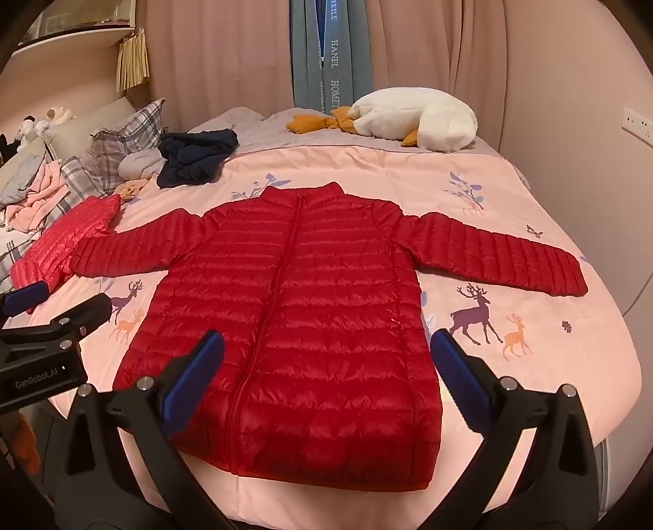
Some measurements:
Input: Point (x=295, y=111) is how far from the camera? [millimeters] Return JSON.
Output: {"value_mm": 1255}
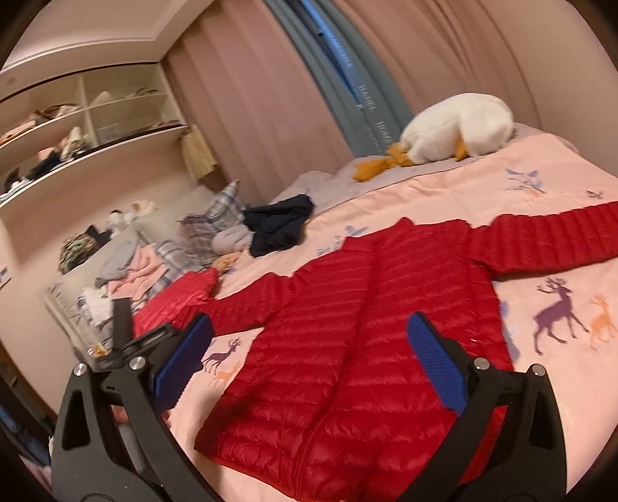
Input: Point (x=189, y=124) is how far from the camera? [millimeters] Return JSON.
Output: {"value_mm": 1669}
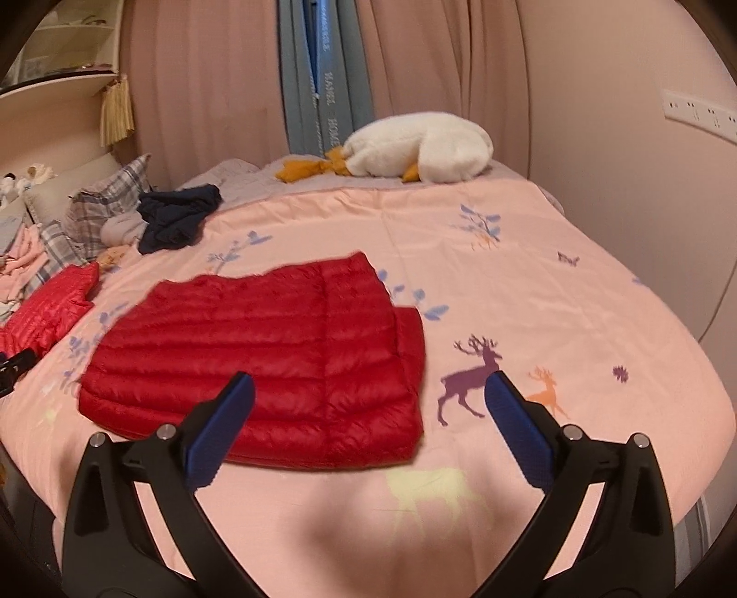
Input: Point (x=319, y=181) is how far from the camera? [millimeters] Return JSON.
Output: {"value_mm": 830}
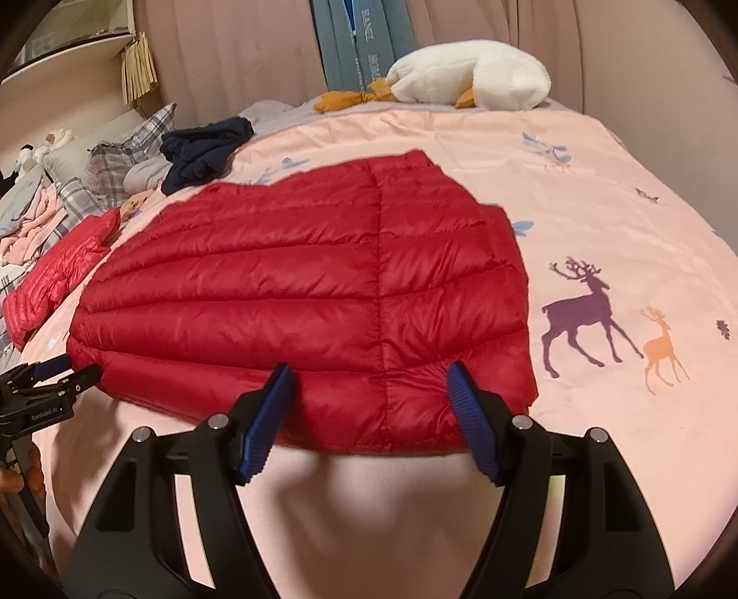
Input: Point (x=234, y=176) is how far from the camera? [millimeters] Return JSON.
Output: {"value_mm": 641}
